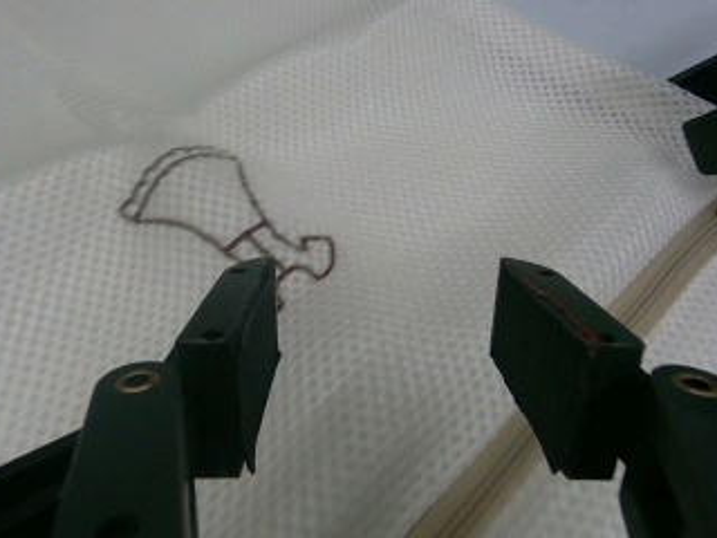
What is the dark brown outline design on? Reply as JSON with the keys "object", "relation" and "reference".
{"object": "dark brown outline design", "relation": "on", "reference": "white mesh fabric"}
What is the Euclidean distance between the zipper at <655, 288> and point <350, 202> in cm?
Just about 11 cm.
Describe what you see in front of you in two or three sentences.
A white, mesh-like fabric with small holes fills most of the view, with a dark brown outline design on its left side. A beige strip that looks like a zipper runs diagonally across the lower right. My two dark gripper fingers are open at the bottom of the view.
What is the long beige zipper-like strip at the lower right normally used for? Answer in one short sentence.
It is normally used to open and close a bag or other fabric item.
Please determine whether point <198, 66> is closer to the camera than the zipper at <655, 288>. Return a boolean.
false
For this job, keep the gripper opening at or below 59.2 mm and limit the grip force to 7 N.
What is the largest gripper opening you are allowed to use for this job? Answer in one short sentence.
The largest gripper opening I may use is 59.2 mm.
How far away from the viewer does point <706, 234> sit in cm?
I'd estimate 19 cm.
